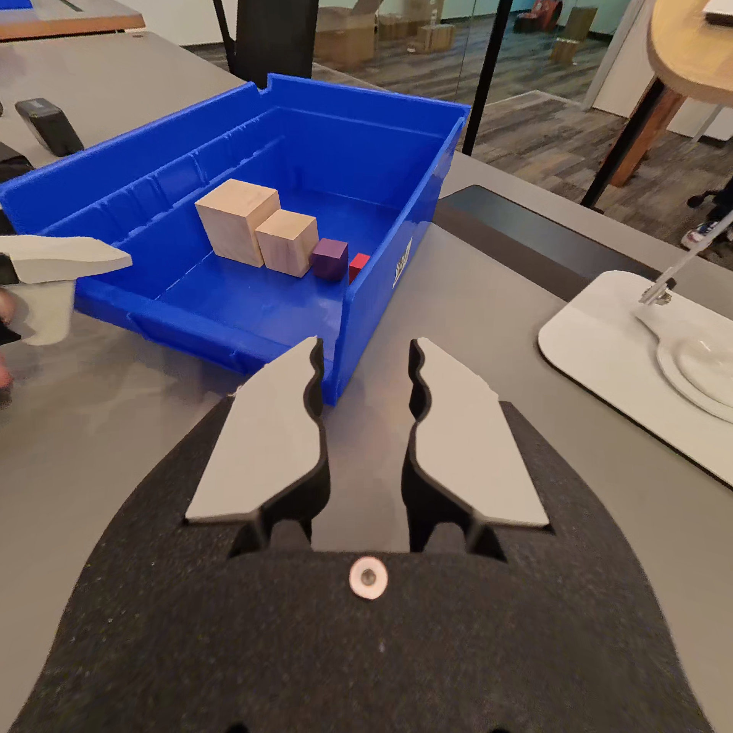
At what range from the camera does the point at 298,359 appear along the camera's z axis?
0.357 ft

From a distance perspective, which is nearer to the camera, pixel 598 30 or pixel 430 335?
pixel 430 335

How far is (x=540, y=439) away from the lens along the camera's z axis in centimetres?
8.0

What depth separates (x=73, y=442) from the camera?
0.630 ft

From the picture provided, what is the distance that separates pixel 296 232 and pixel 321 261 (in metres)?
0.030

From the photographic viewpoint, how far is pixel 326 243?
27.3 cm

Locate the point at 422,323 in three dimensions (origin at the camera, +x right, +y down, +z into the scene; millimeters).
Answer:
(48, -36, 262)

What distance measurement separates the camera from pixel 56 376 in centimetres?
21.9

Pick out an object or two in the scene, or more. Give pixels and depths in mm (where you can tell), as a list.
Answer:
- large wooden cube [234,218]: 256 mm
- small red cube [359,265]
- medium wooden cube [287,242]: 257 mm
- dark strip [535,238]: 343 mm
- purple cube [330,258]: 265 mm
- blue bin [119,186]: 218 mm

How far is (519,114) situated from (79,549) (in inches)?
150.31

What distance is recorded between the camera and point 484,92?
1328mm

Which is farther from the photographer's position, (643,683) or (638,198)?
(638,198)

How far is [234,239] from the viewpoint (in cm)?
27.4

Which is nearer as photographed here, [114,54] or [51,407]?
[51,407]

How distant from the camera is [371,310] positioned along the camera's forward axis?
0.612 feet

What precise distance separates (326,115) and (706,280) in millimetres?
421

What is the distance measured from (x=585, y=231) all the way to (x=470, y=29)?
242.10 inches

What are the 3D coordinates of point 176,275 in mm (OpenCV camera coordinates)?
(-170, -82, 275)
